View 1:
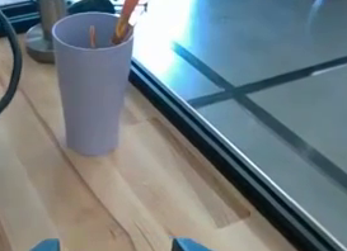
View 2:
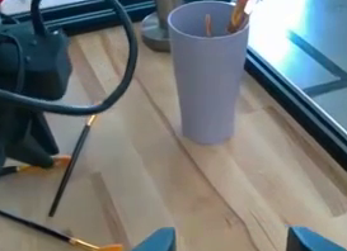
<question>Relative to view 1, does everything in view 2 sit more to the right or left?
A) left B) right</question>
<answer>B</answer>
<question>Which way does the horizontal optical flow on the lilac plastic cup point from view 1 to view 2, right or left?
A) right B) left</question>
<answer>A</answer>
